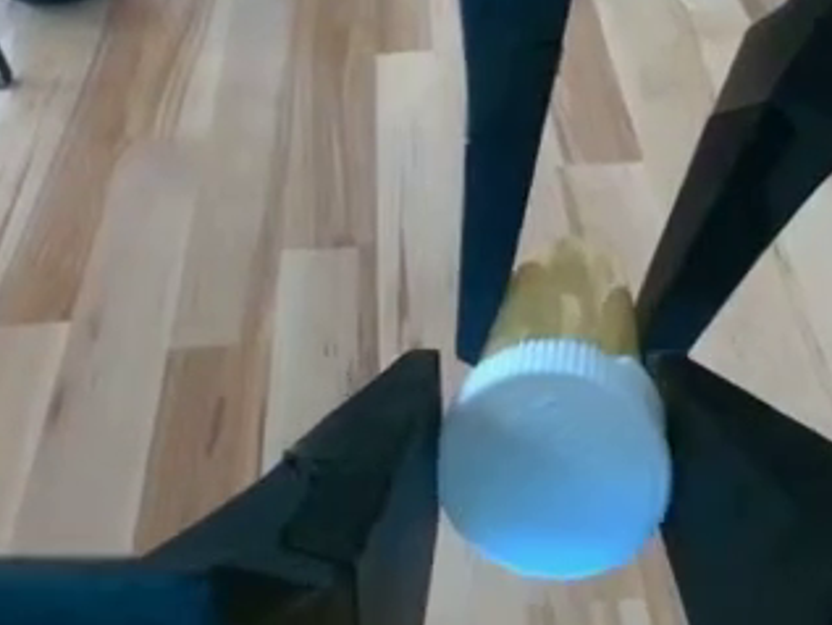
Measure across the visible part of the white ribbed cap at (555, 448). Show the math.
Physical size ≈ 2.6 cm
Edges: (555, 340), (555, 579)
Size in pixels = 579 − 340 = 239 px
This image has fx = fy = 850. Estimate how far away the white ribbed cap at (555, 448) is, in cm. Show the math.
Distance = focal length × physical size / size in pixels = 850 × 2.6 / 239 = 9.2 cm
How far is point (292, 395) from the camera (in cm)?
34.0
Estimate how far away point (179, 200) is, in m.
0.413
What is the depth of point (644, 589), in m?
0.287
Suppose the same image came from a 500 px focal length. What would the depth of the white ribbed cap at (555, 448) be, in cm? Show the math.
Distance = focal length × physical size / size in pixels = 500 × 2.6 / 239 = 5.4 cm
